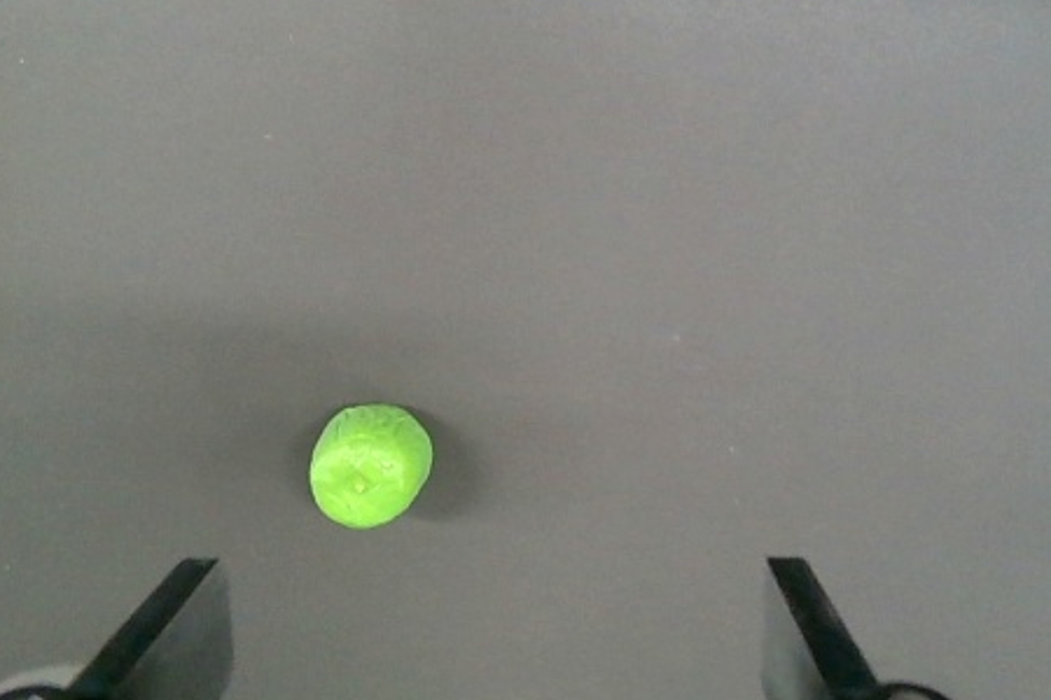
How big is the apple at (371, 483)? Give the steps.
Physical size: about 8.0 cm
Opposite edges: (371, 404), (371, 528)
Size in the image = 528 - 404 = 124 px
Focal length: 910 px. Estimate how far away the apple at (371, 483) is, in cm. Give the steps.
Depth = focal length * physical size / size in the image = 910 * 8.0 / 124 = 58.7 cm
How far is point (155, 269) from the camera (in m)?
0.60
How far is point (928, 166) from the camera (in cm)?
56.9
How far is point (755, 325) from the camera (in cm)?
59.2
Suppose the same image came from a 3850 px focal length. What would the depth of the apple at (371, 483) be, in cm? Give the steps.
Depth = focal length * physical size / size in the image = 3850 * 8.0 / 124 = 248.4 cm
